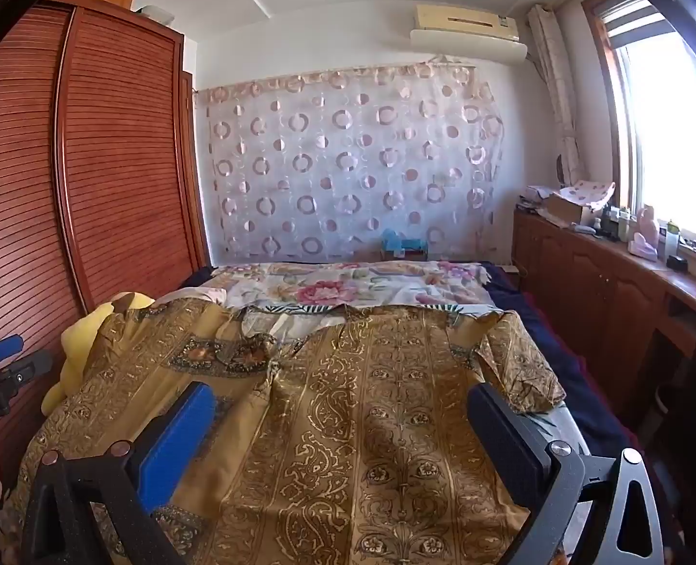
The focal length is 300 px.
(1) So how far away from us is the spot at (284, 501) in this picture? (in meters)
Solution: 0.187 m from the camera.
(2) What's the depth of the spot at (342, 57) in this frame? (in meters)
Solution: Depth: 1.649 m.
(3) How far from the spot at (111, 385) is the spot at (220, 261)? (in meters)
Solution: Just about 2.095 m.
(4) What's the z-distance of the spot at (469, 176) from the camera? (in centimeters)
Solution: The depth is 180.0 cm.
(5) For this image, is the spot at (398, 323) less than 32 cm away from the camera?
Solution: No.
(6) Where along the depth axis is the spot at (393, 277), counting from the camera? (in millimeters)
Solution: I'd say 1234 mm.
